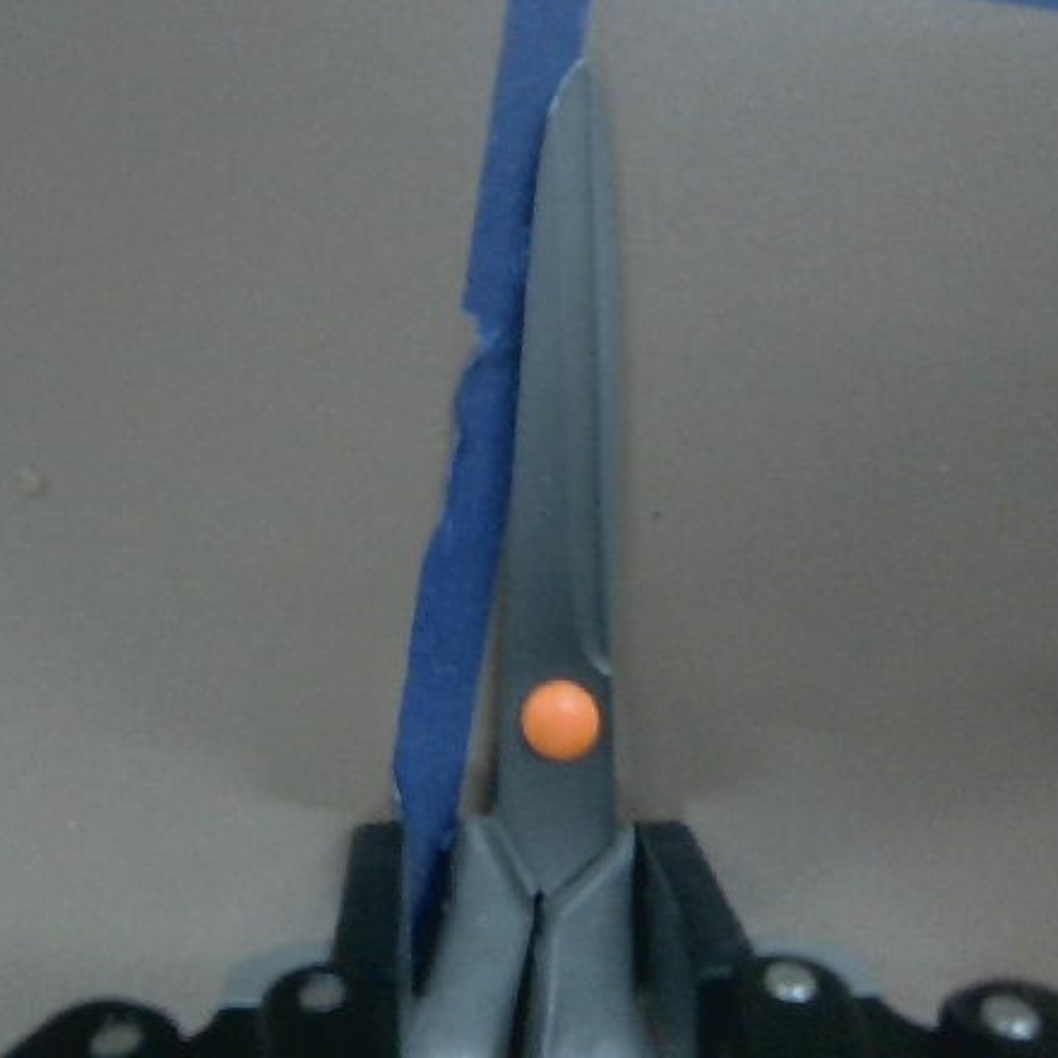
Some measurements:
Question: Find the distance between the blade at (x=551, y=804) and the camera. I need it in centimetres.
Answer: 14 centimetres

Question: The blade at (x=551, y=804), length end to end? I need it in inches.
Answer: 4 inches

